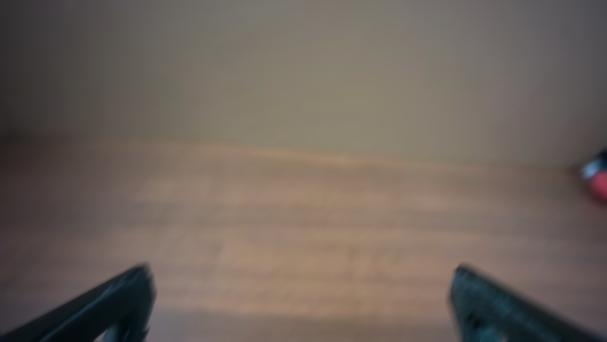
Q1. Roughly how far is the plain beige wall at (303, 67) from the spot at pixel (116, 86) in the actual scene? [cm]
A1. 35.2 centimeters

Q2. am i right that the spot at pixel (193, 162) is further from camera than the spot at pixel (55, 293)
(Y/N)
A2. Y

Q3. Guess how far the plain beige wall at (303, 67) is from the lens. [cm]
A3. 55.4 centimeters

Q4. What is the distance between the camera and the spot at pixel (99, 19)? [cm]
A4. 50.7 centimeters

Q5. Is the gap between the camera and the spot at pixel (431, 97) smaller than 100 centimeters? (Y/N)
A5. Y

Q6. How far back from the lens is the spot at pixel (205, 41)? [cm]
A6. 52.8 centimeters

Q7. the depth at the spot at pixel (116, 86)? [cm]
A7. 56.9 centimeters

